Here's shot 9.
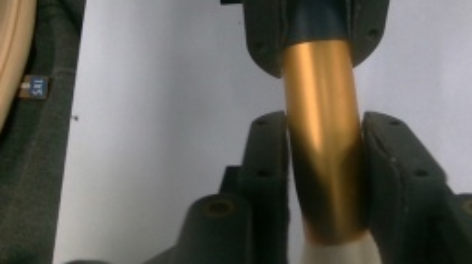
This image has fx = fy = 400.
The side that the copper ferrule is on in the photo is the right.
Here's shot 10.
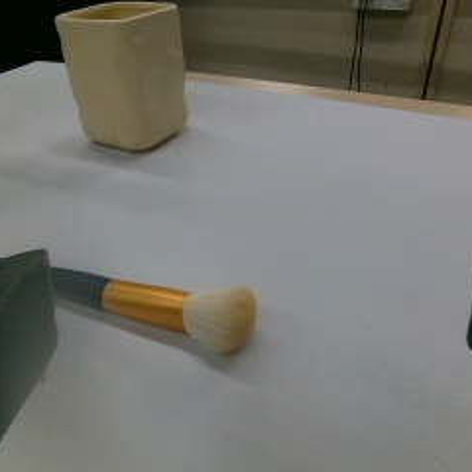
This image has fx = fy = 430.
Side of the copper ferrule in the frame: left.
